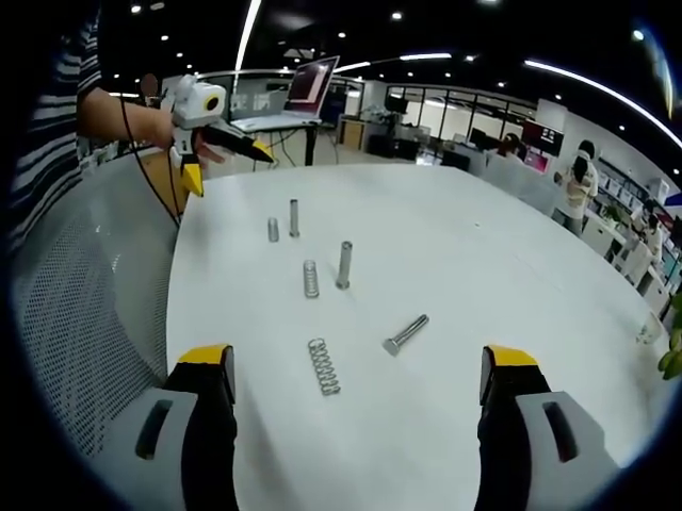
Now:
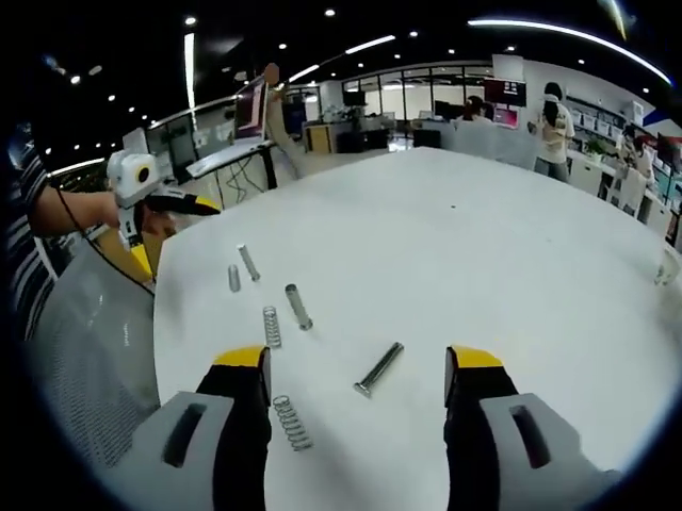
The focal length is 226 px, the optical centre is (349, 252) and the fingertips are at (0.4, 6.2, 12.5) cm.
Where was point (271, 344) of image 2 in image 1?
[308, 294]
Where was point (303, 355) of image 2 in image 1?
[337, 309]
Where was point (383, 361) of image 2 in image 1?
[410, 327]
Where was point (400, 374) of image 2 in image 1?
[422, 342]
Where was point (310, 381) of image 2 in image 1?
[342, 333]
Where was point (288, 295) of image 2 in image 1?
[342, 250]
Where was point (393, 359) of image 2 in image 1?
[419, 328]
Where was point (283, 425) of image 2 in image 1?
[316, 368]
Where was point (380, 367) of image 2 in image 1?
[408, 332]
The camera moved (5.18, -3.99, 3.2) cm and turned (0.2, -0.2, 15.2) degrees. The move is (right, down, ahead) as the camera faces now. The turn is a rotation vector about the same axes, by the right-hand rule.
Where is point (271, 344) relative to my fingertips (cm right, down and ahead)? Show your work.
In image 1: (308, 294)
Lens distortion: too large to triangulate
Depth by eye ≈ 21.7 cm
Right of the camera ≈ -8.3 cm
Down from the camera ≈ 9.8 cm
Offset = (right, down, depth) - fingertips = (-8.3, 9.8, 21.7) - (0.4, 6.2, 12.5) = (-8.7, 3.6, 9.2) cm
If I closed now, would that point be between the fingertips? no
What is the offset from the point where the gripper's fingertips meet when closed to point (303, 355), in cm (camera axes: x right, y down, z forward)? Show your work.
In image 1: (337, 309)
Lens distortion: too large to triangulate
Depth by eye ≈ 20.6 cm
Right of the camera ≈ -4.6 cm
Down from the camera ≈ 10.2 cm
Offset = (right, down, depth) - fingertips = (-4.6, 10.2, 20.6) - (0.4, 6.2, 12.5) = (-5.0, 4.0, 8.1) cm
If I closed now, would that point be between the fingertips? no
